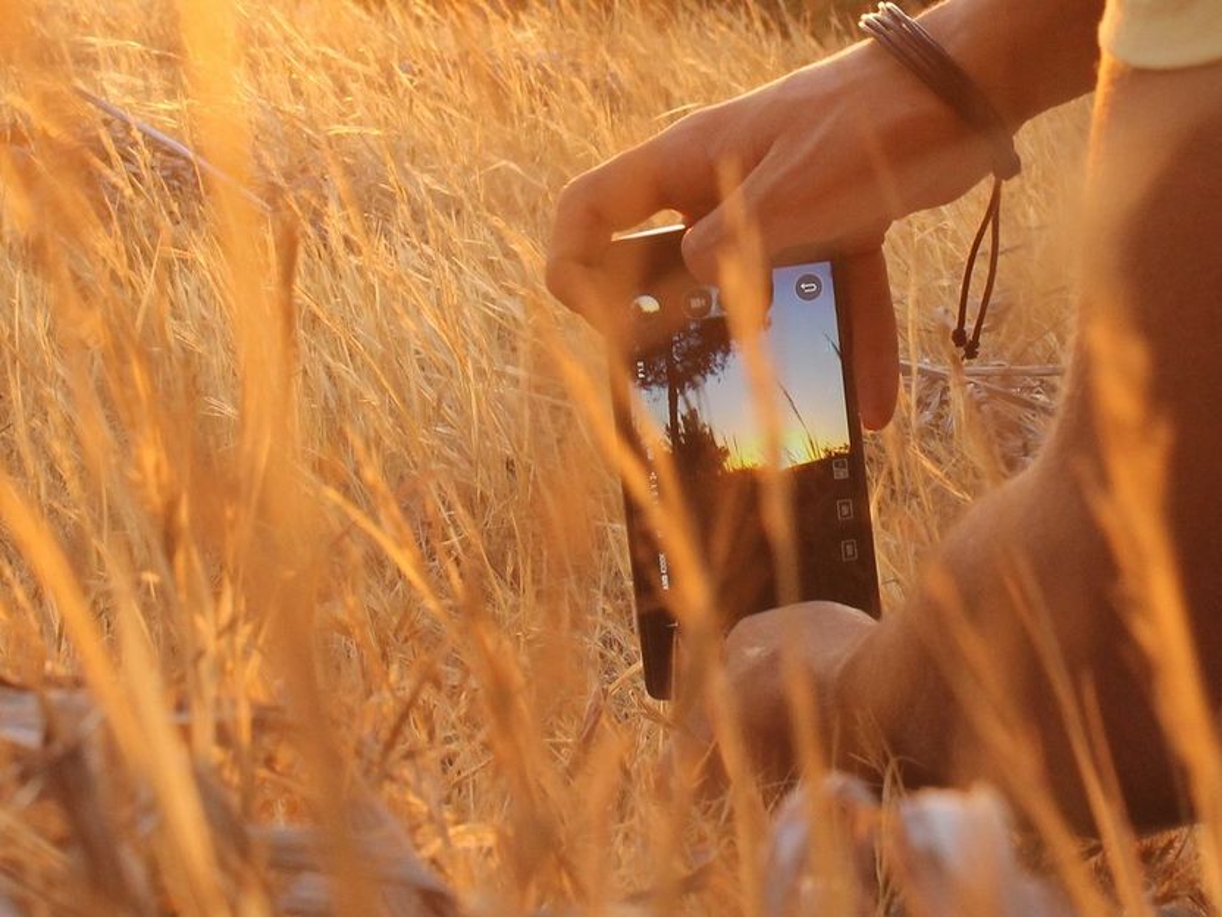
narrower than 4 cm, the black smartphone located at (730, 438)?
1: No
2: Yes
1
